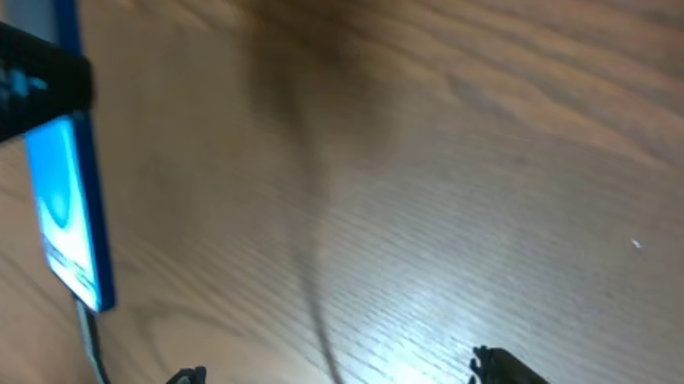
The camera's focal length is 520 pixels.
Prompt: Figure out whether the point at (107, 145) or the point at (329, 284) is nearer the camera.
Response: the point at (329, 284)

Prompt: Depth reading at the point at (594, 230)? [inches]
Response: 9 inches

Prompt: Based on this photo, what's the distance between the point at (381, 92) and the point at (514, 15)? [inches]
Response: 3 inches

Prompt: So is the point at (514, 15) further from the camera than 4 inches, would you say? Return a boolean.
Response: true

Prompt: Say the depth of the point at (438, 113). [inches]
Response: 11 inches

Prompt: Work out how far the point at (329, 284) is from the point at (594, 230). [inches]
Response: 6 inches

Prompt: Please identify which of the point at (381, 92) and the point at (626, 191) is nearest the camera.
Response: the point at (626, 191)

Prompt: What is the direct line distance between the point at (626, 191) and the point at (438, 113)? [inches]
Response: 4 inches

